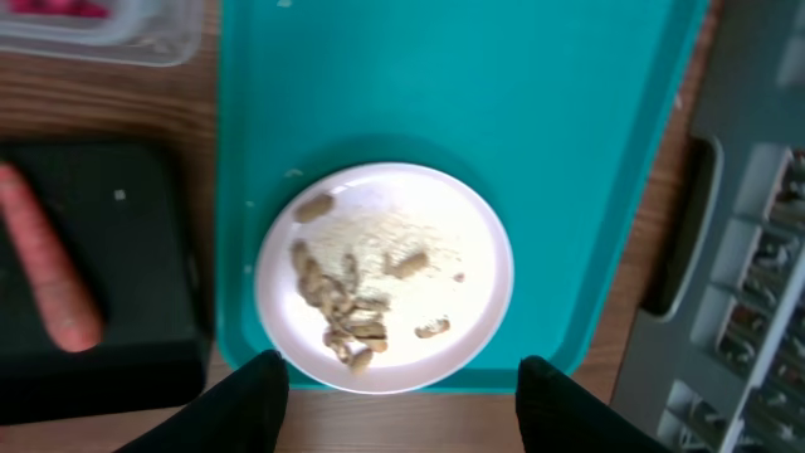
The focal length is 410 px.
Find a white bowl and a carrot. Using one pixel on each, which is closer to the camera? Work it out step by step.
White bowl: pixel (372, 188), depth ≈ 28.8 cm
Carrot: pixel (68, 310), depth ≈ 26.1 cm
Depths: 26.1 < 28.8
Closer: carrot
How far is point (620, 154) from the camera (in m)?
0.311
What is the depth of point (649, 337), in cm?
35.5
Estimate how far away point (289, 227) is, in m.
0.283
